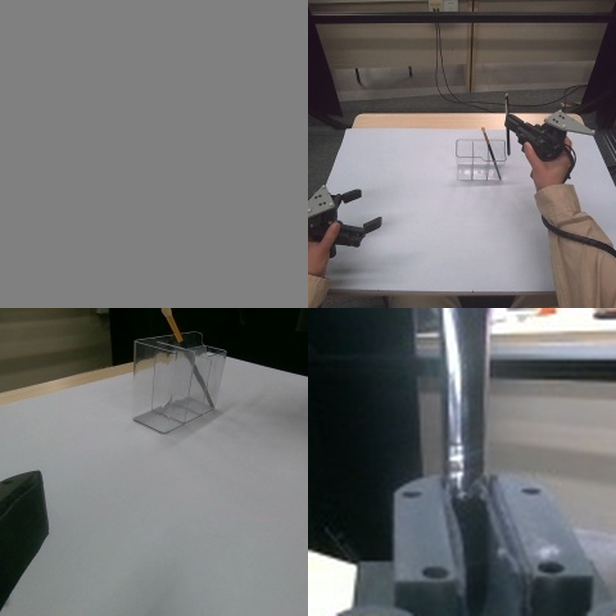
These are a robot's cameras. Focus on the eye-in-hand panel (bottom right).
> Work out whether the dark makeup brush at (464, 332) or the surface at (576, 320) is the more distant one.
the surface at (576, 320)
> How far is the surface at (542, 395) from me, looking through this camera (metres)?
1.55 m
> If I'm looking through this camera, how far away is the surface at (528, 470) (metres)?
1.64 m
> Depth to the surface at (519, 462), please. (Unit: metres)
1.64 m
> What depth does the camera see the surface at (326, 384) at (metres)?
1.46 m
